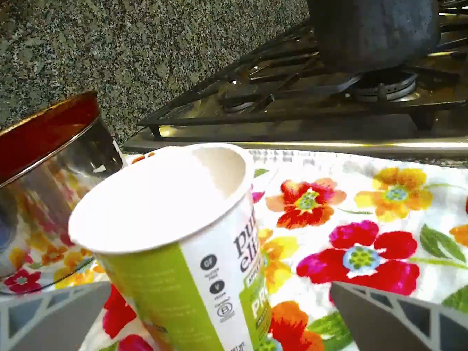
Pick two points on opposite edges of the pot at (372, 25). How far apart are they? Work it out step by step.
True size: about 13.4 cm
Edges: (315, 37), (437, 7)
Size in pixels = sqrt((437 - 315)^2 + (37 - 7)^2) = 126 px
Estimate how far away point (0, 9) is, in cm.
44.6
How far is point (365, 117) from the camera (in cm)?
33.2
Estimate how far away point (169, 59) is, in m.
0.679
